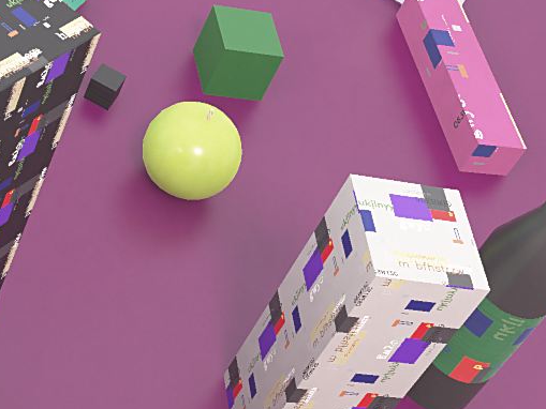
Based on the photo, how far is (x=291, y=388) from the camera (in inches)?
31.61

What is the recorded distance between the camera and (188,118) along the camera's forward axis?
960 millimetres

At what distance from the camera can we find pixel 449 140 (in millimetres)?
1154

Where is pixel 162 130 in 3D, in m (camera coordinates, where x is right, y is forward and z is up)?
(-0.077, 0.959, 0.052)

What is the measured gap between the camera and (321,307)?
77.9 centimetres

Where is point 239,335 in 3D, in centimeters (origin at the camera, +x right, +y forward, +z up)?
(-2.3, 93.4, -9.0)

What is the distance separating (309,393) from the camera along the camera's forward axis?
0.802m

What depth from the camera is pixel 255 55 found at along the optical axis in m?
1.061

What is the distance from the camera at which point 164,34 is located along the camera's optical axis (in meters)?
1.112

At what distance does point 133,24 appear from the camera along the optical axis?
1.106 metres

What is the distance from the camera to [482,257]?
2.889 ft
